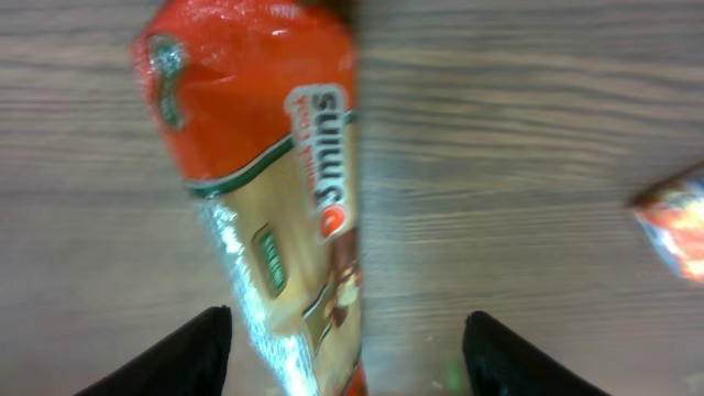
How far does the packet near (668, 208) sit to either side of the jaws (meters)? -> Close to 0.167 meters to the right.
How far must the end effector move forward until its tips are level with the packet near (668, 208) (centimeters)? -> That'd be 9.5 centimeters.
